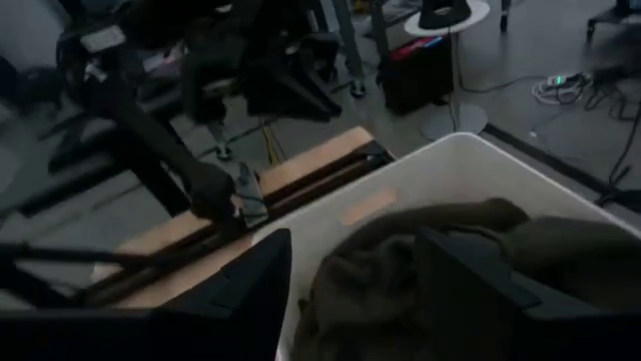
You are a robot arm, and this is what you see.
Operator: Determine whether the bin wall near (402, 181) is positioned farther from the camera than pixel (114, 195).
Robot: No.
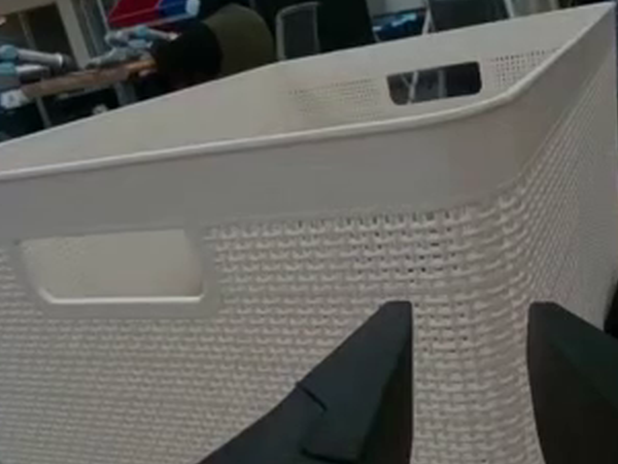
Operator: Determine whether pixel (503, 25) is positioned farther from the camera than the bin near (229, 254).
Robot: Yes.
